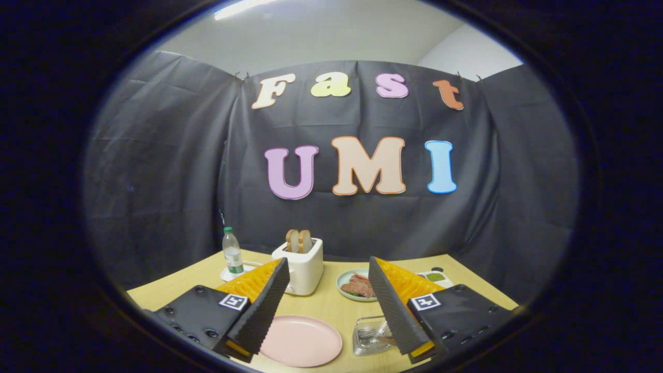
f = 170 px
**Which sits closer to the camera, the wooden table at <331, 303> or the small white tray at <436, 277>, in this frame?
1. the small white tray
2. the wooden table**
2. the wooden table

**Find the distance between the pale bowl at <354, 285> and the camera.
1. 88 cm
2. 47 cm**
2. 47 cm

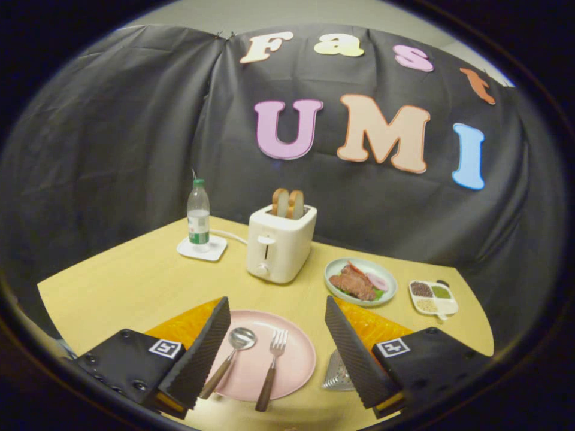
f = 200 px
**Which sits closer to the camera, the spoon at <228, 360> or the point at <176, 198>, in this frame?
1. the point at <176, 198>
2. the spoon at <228, 360>**
2. the spoon at <228, 360>

**Find the distance between the point at <260, 106> and the camera.
1. 69 cm
2. 19 cm
3. 45 cm
4. 29 cm**
1. 69 cm

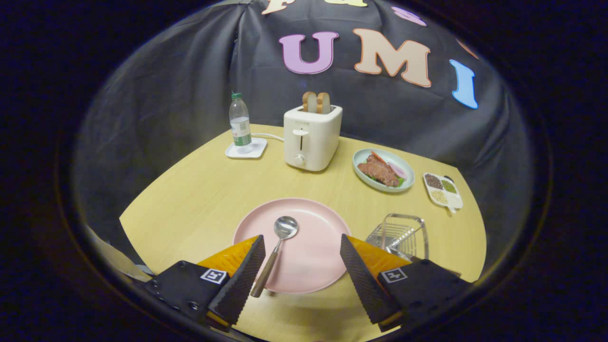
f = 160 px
**Which sits closer to the camera, the pink plate at <308, 256> or the small white tray at <246, 149>, in this frame?
1. the pink plate
2. the small white tray**
1. the pink plate

**Find the distance between the table at <190, 199> and the camera.
1. 32 cm
2. 54 cm**
1. 32 cm

